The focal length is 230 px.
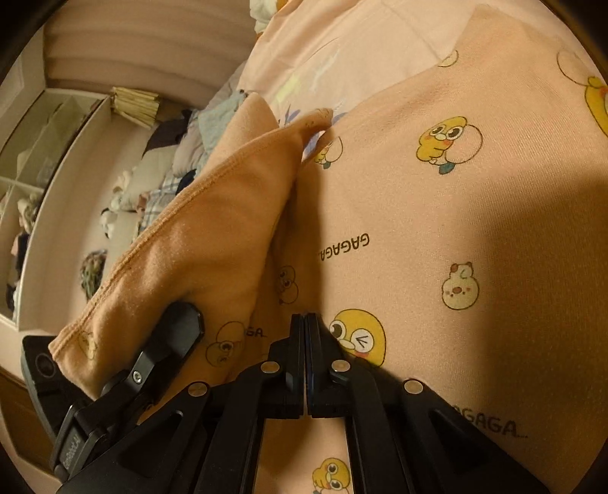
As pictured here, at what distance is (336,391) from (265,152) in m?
0.11

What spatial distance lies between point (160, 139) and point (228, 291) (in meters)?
1.52

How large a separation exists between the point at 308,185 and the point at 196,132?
3.094 feet

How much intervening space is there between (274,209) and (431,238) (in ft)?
0.26

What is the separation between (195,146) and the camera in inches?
30.90

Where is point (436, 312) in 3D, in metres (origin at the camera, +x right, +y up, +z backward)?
(0.042, -0.016, -0.065)

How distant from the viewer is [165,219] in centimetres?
8.2

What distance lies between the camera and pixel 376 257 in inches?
3.42

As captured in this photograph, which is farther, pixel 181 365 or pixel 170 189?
pixel 170 189

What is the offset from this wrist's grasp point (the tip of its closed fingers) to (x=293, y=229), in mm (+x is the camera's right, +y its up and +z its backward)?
(-7, 55, -5)

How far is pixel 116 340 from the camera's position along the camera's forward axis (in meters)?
0.07

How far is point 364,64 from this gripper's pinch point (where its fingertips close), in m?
0.22

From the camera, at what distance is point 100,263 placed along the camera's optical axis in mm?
914

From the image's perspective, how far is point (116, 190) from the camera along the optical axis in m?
1.09

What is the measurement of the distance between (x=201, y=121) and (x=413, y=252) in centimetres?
73.1

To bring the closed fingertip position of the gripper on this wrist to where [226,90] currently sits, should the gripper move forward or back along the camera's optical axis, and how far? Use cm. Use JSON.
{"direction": "forward", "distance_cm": 81.1}

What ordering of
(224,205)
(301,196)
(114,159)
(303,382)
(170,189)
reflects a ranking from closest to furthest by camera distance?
(303,382) → (224,205) → (301,196) → (170,189) → (114,159)

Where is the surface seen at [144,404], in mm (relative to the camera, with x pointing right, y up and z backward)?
(-63, -57, -64)

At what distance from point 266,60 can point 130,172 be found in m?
1.23

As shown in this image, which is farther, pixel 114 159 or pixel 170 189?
pixel 114 159

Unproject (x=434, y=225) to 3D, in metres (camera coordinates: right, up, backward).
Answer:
(0.043, 0.012, -0.068)

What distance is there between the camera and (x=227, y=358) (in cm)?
9.9

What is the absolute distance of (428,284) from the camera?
0.07m

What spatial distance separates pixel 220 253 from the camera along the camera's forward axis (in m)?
0.09

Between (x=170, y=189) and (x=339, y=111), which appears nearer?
(x=339, y=111)

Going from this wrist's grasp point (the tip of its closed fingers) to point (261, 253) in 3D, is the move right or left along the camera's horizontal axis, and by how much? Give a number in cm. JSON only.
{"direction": "left", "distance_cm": 2.1}

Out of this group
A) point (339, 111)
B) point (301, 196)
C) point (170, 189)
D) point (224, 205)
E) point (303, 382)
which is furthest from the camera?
point (170, 189)
